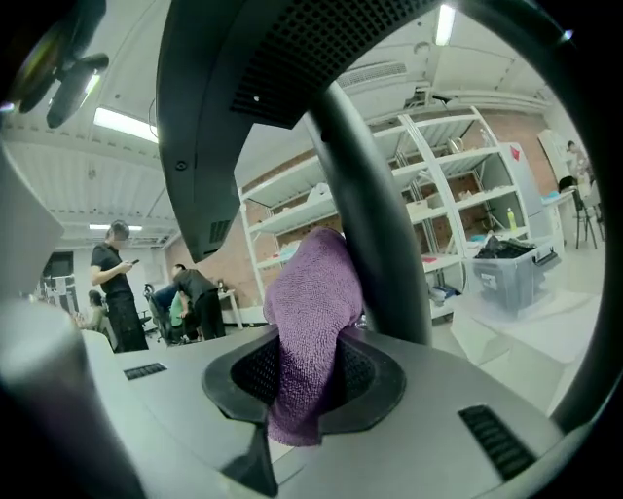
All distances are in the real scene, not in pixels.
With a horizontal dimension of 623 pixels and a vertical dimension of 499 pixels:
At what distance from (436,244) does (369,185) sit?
6.495 ft

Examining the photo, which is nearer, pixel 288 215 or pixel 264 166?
pixel 288 215

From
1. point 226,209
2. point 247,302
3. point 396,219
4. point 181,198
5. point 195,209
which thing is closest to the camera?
point 396,219

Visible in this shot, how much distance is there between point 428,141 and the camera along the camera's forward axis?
1.203 m

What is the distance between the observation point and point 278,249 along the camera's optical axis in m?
2.191

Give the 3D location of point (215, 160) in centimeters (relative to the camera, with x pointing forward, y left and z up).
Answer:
(8.8, 6.8, 6.8)

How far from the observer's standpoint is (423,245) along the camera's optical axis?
151.7 cm

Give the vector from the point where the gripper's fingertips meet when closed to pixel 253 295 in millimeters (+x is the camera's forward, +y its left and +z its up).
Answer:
(2387, 968, -735)

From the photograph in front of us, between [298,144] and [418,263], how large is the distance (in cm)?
259.7

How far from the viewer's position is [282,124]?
0.274 ft

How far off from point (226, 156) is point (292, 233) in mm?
2069

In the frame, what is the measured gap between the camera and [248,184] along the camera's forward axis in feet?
7.989

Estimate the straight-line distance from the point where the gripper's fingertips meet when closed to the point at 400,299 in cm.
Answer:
7.4

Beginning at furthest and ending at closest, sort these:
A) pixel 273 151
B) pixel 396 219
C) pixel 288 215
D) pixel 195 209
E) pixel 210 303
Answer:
pixel 273 151, pixel 210 303, pixel 288 215, pixel 195 209, pixel 396 219

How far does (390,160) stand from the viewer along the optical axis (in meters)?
1.584

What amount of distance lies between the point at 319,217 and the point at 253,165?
1612 millimetres

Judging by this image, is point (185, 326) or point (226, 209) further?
point (185, 326)

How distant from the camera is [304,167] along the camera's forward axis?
140.3 cm

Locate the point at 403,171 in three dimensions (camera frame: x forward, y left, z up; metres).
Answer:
(1.042, -0.820, 0.694)

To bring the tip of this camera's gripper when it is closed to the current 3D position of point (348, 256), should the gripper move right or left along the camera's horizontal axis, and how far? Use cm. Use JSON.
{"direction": "right", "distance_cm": 3.9}

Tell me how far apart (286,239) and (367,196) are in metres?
2.121

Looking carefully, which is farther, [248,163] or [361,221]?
[248,163]

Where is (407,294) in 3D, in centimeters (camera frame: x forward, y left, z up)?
(8.5, -6.6, -2.9)

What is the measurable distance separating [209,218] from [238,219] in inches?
106.54

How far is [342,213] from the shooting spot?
4.50 inches

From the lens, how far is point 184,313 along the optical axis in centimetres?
159.0

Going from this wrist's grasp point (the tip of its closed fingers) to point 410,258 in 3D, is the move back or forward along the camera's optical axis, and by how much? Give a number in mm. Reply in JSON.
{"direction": "back", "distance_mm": 20}
